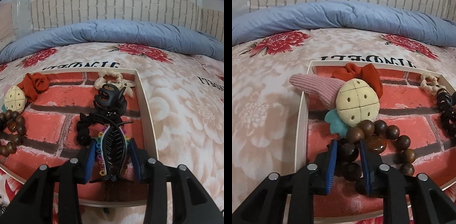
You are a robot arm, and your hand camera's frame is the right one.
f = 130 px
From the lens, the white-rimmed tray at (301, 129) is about 13.7 cm away.
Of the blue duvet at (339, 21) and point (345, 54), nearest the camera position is point (345, 54).
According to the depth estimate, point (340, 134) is 15.1 cm from the camera.
